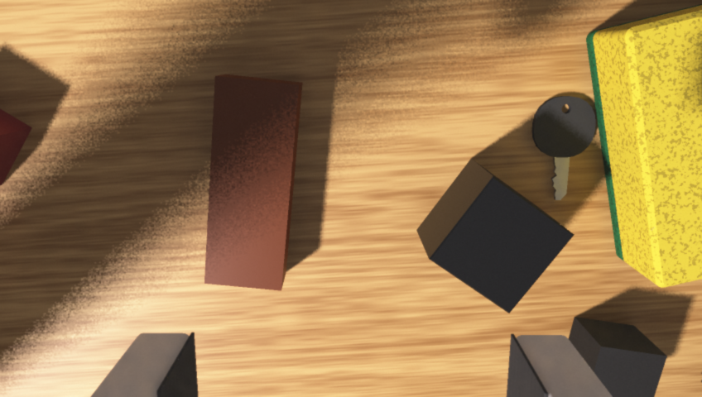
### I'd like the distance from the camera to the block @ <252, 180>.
about 0.234 m

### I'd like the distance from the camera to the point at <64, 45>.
about 0.241 m

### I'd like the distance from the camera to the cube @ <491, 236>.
about 0.222 m

